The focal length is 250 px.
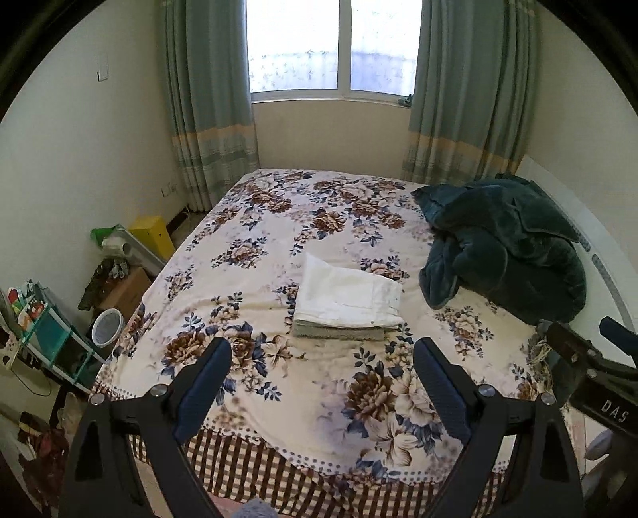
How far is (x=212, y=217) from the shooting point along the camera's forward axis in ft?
4.213

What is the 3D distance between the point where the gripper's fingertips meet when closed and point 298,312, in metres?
0.579

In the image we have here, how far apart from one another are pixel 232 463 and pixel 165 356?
1.382 ft

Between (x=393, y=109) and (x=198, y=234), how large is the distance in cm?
148.2

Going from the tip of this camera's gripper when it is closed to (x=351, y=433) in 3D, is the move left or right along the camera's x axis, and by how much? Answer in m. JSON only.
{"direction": "right", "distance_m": 0.084}

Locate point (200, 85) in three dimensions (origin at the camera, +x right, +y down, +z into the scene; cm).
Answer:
(-93.3, -144.5, 135.3)

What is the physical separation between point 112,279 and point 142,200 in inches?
30.14

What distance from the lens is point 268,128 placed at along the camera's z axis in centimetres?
166.2

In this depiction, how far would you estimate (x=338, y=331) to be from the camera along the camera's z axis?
28.44 inches

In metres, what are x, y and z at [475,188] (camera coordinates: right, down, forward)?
(0.643, -0.340, 0.832)

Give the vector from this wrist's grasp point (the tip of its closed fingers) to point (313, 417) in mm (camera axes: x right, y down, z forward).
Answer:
(-18, 355, 441)

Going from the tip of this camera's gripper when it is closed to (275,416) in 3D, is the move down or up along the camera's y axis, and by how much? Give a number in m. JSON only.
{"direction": "down", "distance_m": 0.354}

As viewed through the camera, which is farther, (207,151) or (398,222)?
(207,151)

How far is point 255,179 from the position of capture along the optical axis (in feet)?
5.191

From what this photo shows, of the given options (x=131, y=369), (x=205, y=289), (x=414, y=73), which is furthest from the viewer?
(x=414, y=73)

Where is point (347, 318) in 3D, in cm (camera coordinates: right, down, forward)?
(7.8, 13.6, 69.5)

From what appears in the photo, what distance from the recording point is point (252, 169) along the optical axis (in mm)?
1871

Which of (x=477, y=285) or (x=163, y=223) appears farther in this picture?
(x=163, y=223)

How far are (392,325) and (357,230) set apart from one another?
0.561m

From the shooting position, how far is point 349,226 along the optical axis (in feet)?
3.794

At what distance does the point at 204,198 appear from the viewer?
2106 millimetres

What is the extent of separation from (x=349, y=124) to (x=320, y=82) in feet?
1.491

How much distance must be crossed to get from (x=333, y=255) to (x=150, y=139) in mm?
1861

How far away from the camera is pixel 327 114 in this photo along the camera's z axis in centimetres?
150.9

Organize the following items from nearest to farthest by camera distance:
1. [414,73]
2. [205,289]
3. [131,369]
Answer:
[131,369] → [205,289] → [414,73]

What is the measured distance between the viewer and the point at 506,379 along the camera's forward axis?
0.614 metres

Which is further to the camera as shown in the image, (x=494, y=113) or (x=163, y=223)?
(x=163, y=223)
